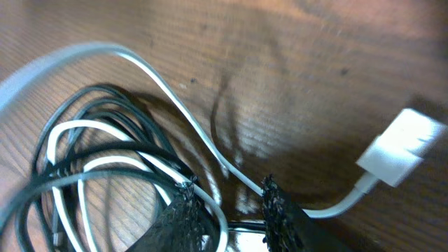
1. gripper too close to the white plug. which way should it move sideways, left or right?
left
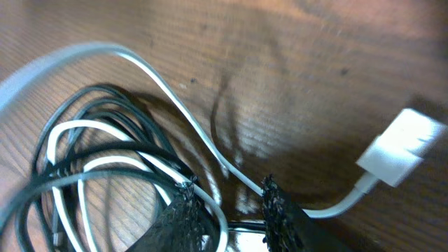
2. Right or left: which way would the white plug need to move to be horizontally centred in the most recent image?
left
